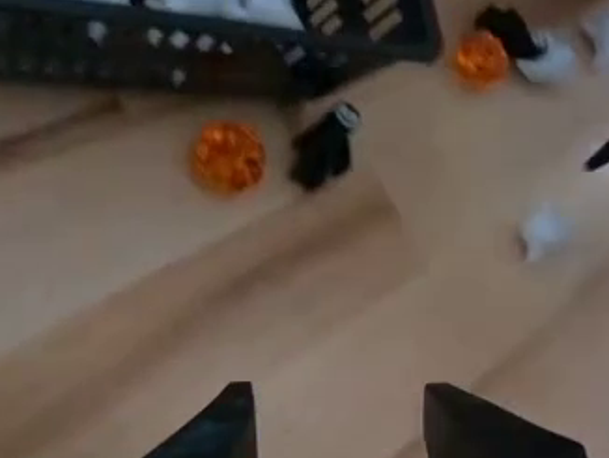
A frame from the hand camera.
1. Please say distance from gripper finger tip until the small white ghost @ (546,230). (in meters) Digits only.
0.188
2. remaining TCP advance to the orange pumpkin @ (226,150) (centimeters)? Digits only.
10.1
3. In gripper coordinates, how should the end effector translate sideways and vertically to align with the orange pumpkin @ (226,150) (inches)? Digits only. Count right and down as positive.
[-1.3, -1.4]
